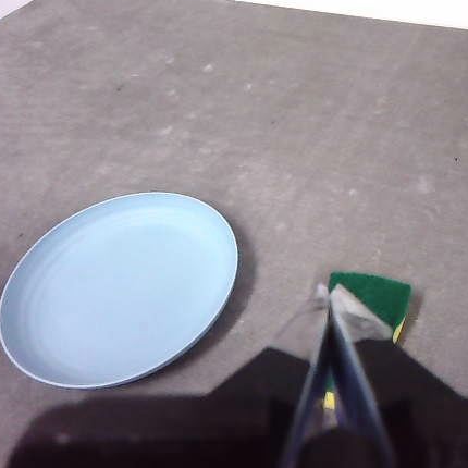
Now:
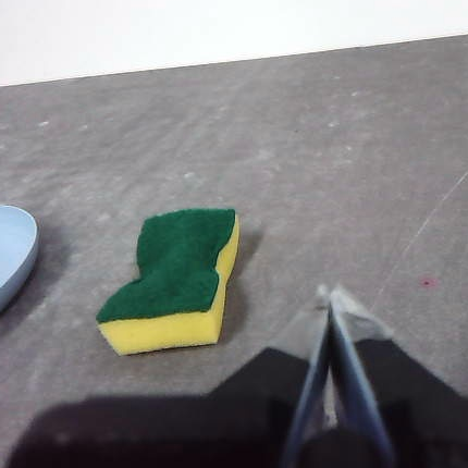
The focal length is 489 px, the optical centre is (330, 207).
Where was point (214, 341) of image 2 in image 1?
hidden
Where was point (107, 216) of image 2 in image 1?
[283, 225]
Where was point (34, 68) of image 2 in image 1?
out of view
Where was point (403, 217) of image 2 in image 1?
out of view
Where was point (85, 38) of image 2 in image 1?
out of view
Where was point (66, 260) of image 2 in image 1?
[254, 272]
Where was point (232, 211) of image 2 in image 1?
[406, 285]
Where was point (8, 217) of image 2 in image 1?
[206, 214]
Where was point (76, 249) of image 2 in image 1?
[261, 261]
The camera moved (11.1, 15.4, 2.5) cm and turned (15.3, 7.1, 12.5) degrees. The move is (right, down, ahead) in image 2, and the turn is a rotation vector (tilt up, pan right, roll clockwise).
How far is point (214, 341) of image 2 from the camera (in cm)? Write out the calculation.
Match in image 1: hidden, so can't triangulate
Depth by eye ~ 28.8 cm
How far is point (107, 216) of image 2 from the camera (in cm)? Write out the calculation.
Match in image 1: (283, 225)
Lens distortion: small
Corrected for the turn = (283, 225) rotated by (-15.3, -7.1, -12.5) degrees = (237, 379)
Parallax in y = 379 - 216 = 163 px
Pixels from centre = 379 - 207 = 172 px
Depth = (focal length * move down - pixels from centre * move ahead) / parallax = (489 * 15.4 - 172 * 2.5) / 163 = (7530.6 - 430) / 163 = 7100.6 / 163 = 43.6 cm
